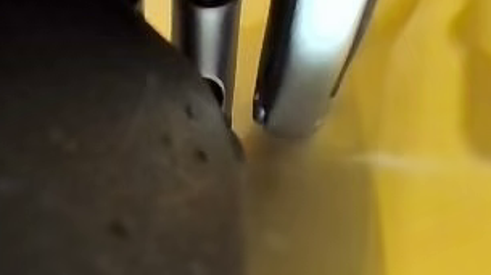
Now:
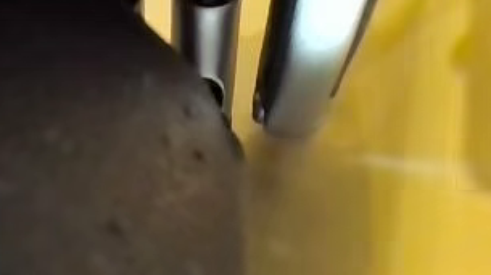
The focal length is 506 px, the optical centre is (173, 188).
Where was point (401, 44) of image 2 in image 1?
[397, 27]
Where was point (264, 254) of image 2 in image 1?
[262, 237]
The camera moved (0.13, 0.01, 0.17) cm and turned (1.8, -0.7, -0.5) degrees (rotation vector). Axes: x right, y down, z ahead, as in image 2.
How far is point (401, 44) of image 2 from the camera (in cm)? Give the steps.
Match in image 1: (397, 27)
Lens distortion: small
Corrected for the turn = (397, 27) rotated by (-1.8, 0.7, 0.5) degrees = (404, 45)
Shift in x = 404 - 401 = 3 px, too small to triangulate
Depth ~ 14.4 cm
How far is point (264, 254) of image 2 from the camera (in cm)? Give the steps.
Match in image 1: (262, 237)
Lens distortion: small
Corrected for the turn = (262, 237) rotated by (-1.8, 0.7, 0.5) degrees = (268, 254)
Shift in x = 268 - 264 = 4 px, too small to triangulate
Depth ~ 13.9 cm
